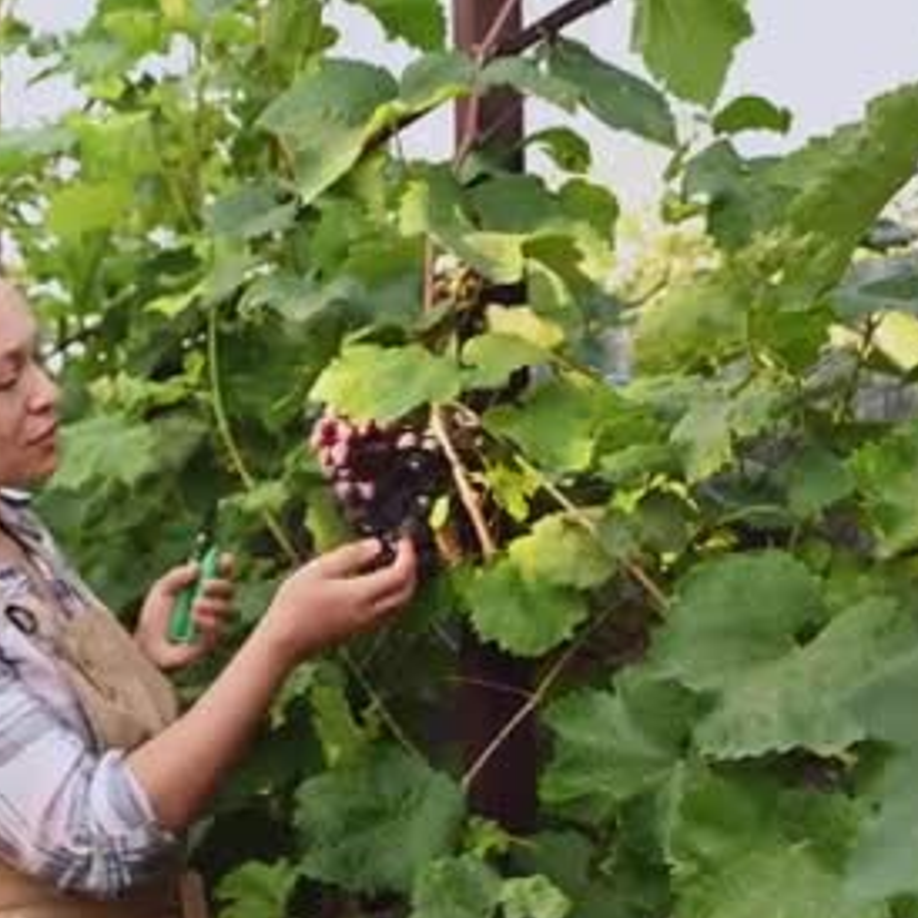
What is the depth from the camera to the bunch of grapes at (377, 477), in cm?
138.9
